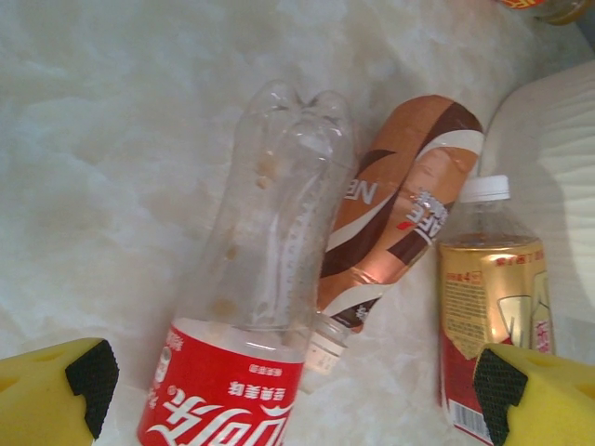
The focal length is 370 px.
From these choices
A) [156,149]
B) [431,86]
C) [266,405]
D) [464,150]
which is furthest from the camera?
[431,86]

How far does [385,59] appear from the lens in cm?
25.3

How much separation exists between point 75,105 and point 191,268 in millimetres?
91

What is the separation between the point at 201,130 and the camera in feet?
0.62

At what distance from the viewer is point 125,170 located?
0.17 metres

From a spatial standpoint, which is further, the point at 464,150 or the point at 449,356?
the point at 449,356

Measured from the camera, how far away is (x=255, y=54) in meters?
0.20

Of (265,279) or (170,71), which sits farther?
(170,71)

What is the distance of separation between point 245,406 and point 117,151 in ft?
0.41

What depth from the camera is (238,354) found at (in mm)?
136

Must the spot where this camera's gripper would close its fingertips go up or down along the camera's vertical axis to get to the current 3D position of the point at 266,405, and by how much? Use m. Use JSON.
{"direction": "down", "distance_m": 0.035}

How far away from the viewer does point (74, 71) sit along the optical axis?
159 mm

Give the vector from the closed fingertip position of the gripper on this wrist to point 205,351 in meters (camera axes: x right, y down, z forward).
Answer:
(-0.033, 0.013, 0.043)

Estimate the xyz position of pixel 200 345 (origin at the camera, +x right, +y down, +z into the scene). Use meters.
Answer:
(-0.034, 0.045, 0.138)

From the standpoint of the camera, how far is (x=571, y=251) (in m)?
0.25

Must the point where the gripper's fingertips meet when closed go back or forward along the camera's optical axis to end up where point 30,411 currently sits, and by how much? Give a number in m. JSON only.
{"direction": "back", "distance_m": 0.029}

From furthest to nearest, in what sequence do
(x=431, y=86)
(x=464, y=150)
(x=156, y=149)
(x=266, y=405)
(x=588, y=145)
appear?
(x=431, y=86) > (x=588, y=145) > (x=464, y=150) > (x=156, y=149) > (x=266, y=405)

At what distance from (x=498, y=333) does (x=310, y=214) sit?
0.16m

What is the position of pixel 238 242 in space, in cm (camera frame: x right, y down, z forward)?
(-2.3, 0.7, 16.1)

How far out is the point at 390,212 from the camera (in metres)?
0.19

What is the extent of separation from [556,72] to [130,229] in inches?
17.06

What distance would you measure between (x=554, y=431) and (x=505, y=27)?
1.202ft

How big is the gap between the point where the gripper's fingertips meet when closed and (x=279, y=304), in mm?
52

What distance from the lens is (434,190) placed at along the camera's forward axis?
0.632ft

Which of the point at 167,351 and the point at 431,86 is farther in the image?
the point at 431,86

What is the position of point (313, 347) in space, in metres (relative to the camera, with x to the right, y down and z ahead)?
(0.012, 0.062, 0.189)

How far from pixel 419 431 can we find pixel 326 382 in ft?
0.34
